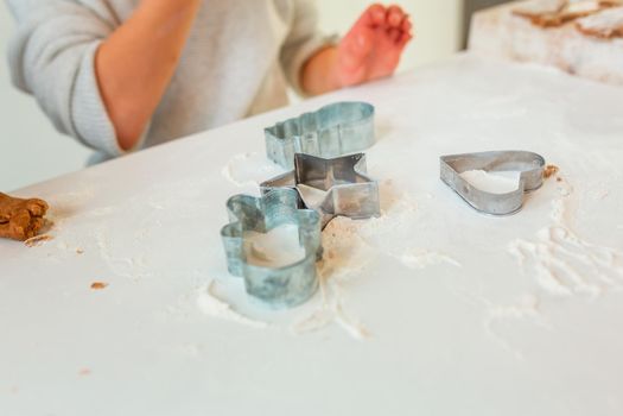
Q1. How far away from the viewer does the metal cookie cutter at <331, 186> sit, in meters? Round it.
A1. The depth is 0.53 m.

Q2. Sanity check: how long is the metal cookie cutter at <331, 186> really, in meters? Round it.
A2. I'd guess 0.06 m.

